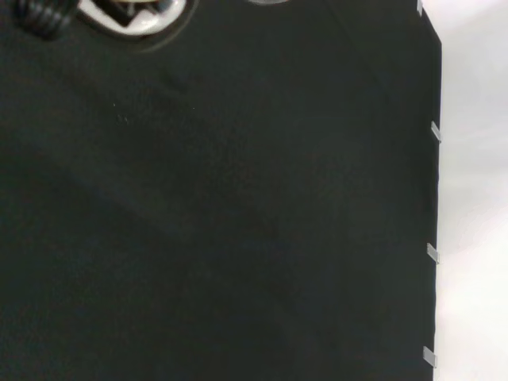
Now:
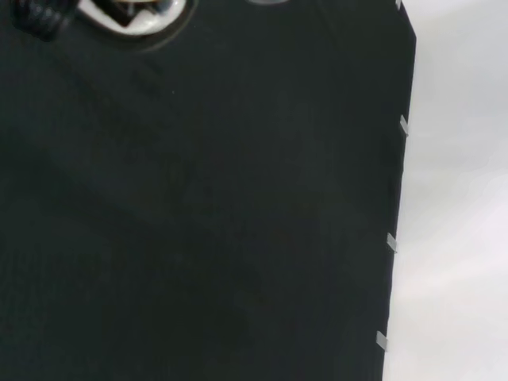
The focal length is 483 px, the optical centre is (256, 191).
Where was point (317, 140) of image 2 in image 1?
[345, 151]
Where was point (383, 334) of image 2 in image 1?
[430, 349]
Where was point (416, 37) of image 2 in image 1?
[441, 43]
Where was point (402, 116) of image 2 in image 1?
[432, 122]
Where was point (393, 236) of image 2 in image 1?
[433, 247]
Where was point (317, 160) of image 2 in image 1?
[345, 171]
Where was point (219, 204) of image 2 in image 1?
[246, 218]
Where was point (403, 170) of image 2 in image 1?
[439, 177]
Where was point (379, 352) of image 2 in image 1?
[428, 369]
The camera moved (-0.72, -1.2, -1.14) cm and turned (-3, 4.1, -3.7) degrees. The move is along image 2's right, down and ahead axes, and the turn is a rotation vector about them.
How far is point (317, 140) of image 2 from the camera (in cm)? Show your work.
In image 1: (345, 151)
Lens distortion: small
With the camera's turn undone = (345, 151) rotated by (3, -4.1, 3.7) degrees = (313, 131)
Parallax in y = 131 - 140 = -9 px, too small to triangulate
Depth ~ 64.4 cm
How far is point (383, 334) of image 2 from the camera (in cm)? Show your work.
In image 1: (430, 349)
Lens distortion: small
With the camera's turn undone = (430, 349) rotated by (3, -4.1, 3.7) degrees = (380, 328)
Parallax in y = 328 - 334 = -6 px, too small to triangulate
Depth ~ 76.1 cm
